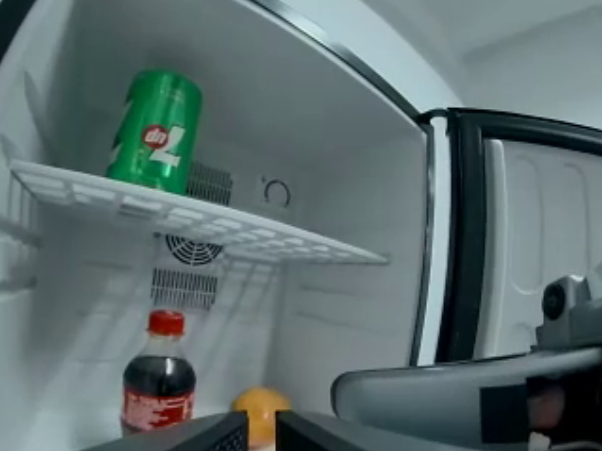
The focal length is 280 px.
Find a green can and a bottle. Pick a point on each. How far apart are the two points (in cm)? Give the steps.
Green can: at (151, 151), depth ~ 19.6 cm
Bottle: at (159, 380), depth ~ 20.4 cm
Gap across the image ~ 17.4 cm
Depth gap = 20.4 - 19.6 = 0.8 cm
Distance = sqrt(gap across the image**2 + depth gap**2) = sqrt(17.4**2 + 0.8**2) = 17.4 cm
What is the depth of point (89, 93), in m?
0.259
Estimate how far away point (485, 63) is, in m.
1.868
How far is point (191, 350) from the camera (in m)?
0.372
